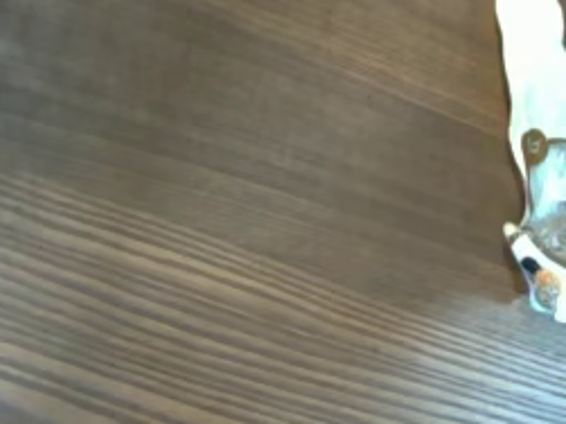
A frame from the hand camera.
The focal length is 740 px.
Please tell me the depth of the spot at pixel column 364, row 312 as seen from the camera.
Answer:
44.3 cm from the camera.
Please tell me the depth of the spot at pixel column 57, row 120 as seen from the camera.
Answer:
40.0 cm from the camera.
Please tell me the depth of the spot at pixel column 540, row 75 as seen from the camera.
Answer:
48.0 cm from the camera.
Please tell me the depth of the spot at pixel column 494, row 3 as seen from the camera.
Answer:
47.3 cm from the camera.
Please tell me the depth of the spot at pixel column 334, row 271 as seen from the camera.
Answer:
43.9 cm from the camera.
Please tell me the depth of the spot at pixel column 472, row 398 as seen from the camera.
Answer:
46.1 cm from the camera.
